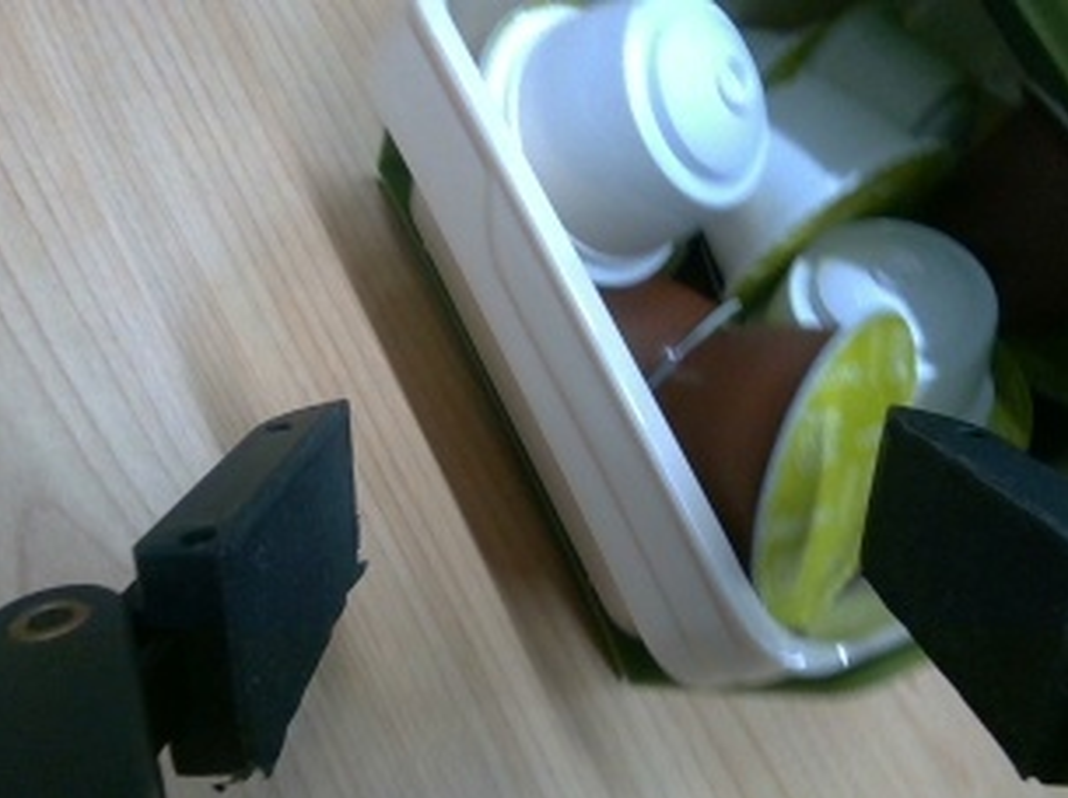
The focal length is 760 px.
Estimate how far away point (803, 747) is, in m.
0.207
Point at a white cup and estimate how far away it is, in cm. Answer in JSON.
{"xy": [884, 264], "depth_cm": 14.2}
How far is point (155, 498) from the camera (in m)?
0.123
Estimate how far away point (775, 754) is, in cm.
19.8
